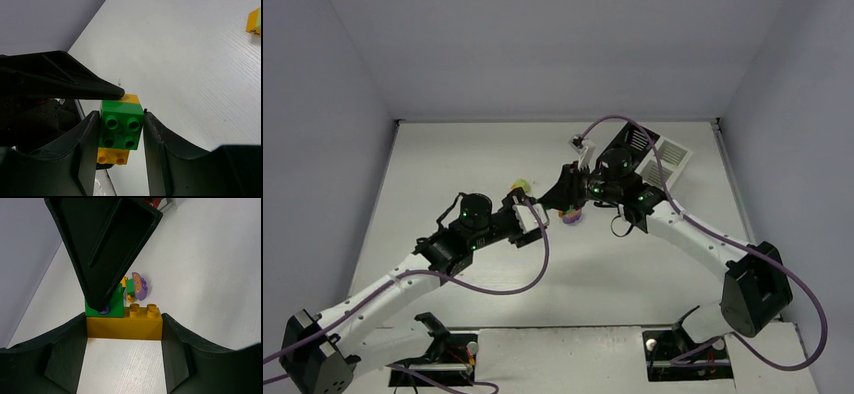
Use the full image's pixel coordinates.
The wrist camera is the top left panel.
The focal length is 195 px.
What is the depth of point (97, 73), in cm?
54.5
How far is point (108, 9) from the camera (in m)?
0.598
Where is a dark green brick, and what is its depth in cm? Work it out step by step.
Position in the image: (121, 124)
Opposite edges: (119, 148), (123, 102)
Span in the image = √((123 - 119)² + (148 - 102)²) = 46 px
Real span ≈ 3.4 cm
Distance from the camera = focal length × real span / span in the image = 195 × 3.4 / 46 = 14.4 cm
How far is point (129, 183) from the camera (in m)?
0.388
